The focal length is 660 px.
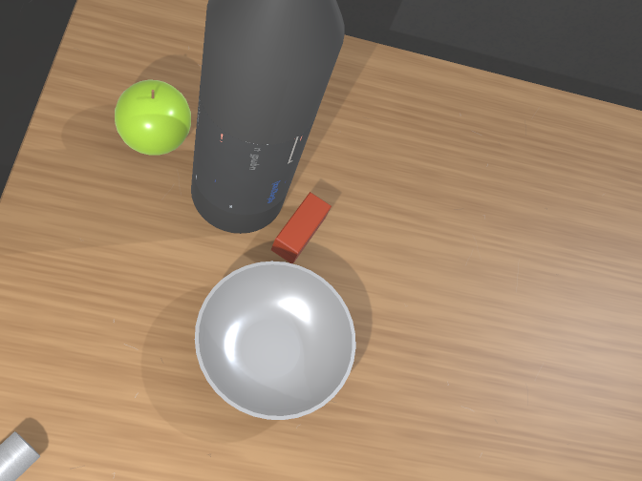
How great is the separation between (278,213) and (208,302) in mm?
124

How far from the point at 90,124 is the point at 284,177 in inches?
8.40

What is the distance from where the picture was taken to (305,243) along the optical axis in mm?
589

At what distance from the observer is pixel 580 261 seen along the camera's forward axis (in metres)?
0.677

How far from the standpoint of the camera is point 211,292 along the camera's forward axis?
53.5 centimetres

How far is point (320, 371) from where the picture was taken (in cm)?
55.8

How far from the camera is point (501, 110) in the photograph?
73.4 centimetres

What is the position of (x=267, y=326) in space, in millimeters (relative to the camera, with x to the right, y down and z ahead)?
(-47, 75, 572)

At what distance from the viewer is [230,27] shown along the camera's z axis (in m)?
0.389

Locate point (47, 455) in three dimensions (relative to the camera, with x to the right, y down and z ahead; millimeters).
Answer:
(-207, 163, 499)

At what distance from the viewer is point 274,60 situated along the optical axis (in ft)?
1.285

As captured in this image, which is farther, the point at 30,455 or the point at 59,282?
the point at 59,282

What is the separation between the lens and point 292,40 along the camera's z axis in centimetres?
38.6

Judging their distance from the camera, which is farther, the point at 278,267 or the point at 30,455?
the point at 278,267

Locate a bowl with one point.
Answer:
(275,340)

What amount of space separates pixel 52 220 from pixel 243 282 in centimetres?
17.6

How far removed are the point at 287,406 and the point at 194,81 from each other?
13.20 inches

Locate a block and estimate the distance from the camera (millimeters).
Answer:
(300,228), 590 millimeters
